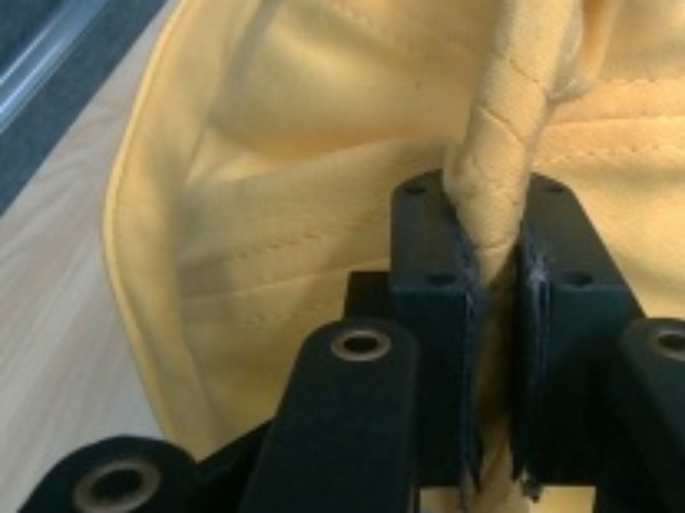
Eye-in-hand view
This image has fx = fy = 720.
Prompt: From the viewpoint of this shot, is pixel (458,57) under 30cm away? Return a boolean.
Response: true

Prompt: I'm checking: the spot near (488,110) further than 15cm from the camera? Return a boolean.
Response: false

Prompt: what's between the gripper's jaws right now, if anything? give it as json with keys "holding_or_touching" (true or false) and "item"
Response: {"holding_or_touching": true, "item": "a narrow rolled or folded strip of yellow stitched fabric"}

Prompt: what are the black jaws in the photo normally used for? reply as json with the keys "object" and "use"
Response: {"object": "black gripper jaws", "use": "grasping and holding things"}

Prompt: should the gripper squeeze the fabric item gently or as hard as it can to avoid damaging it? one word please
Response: gently

